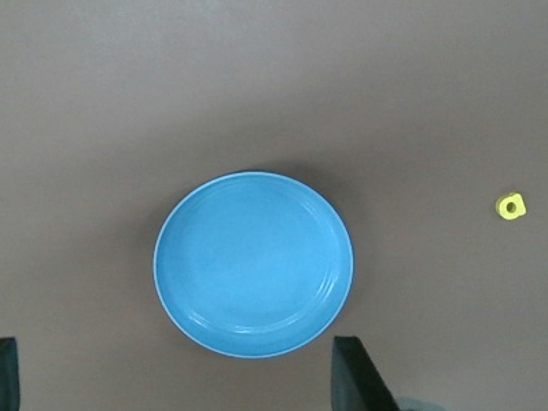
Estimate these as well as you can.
Q1. Quick check: width of the blue plate, in centimetres? No need to be exact. Just the number.
A1. 20

